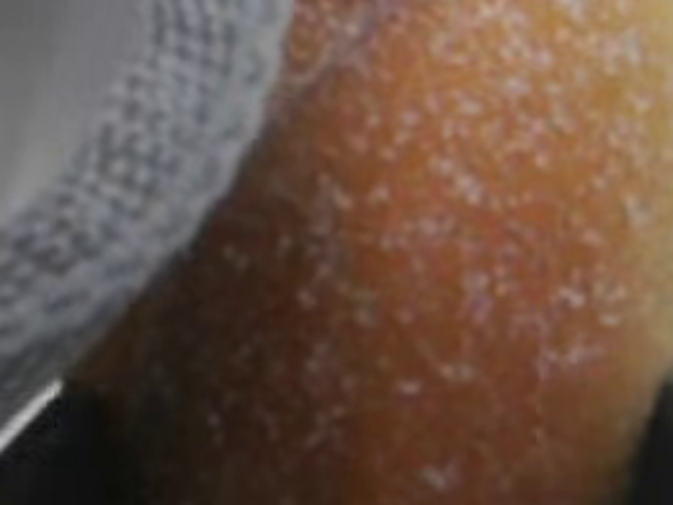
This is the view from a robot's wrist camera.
- The bread at 429,287 is less than 4.1 cm from camera, true? (Y/N)
= N
- How far away from the viewer does the spot at 542,207 sit? I need it in centimetres. Number only.
= 10.2
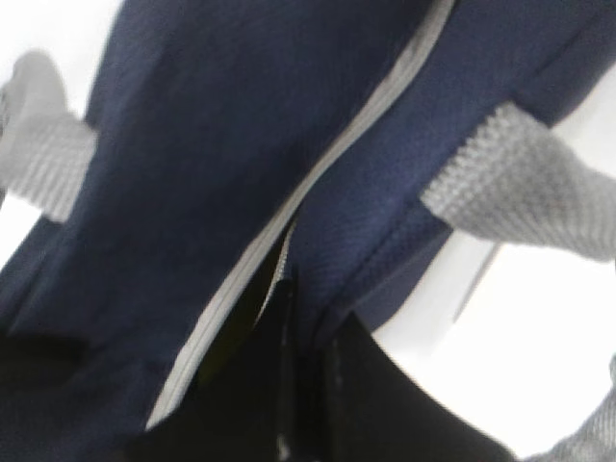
- The spot at 493,255 is less than 50 cm from camera, true? (Y/N)
= Y
- How far away from the viewer does the spot at 380,405 sit? I need it in centimetres. Number only.
= 6.8
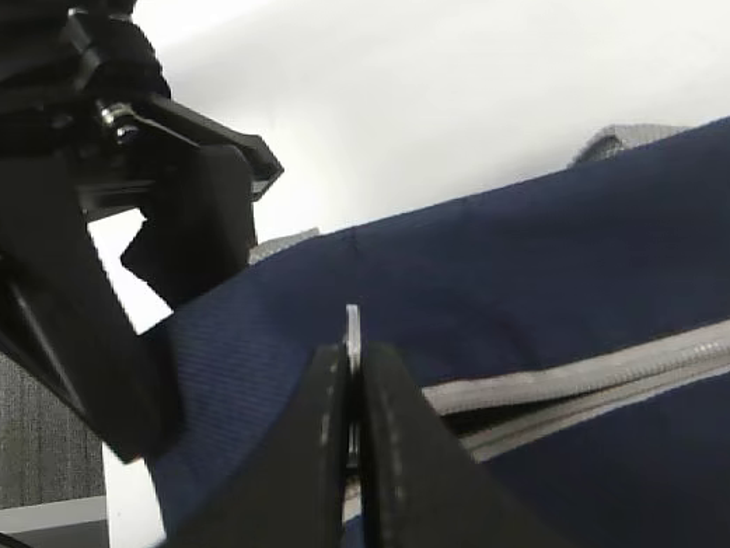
- The spot at 2,425 is less than 64 cm from camera, true? (Y/N)
= N
- How far away from the viewer does the spot at 677,11 sit? I need it in centimetres. Number only.
= 43.7
